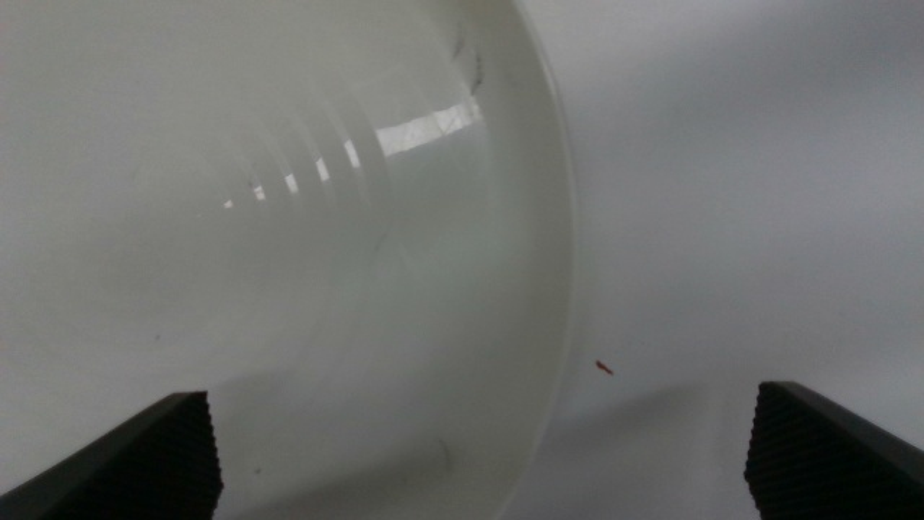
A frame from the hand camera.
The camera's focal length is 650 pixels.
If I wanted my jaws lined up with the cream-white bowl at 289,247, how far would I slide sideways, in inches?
About 1.7 in left, I think.
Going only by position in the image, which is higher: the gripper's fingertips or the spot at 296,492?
The gripper's fingertips are higher in the image.
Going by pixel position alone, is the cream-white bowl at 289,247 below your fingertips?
No.
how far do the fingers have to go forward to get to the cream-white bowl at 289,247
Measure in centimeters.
3.2 cm along the approach axis.
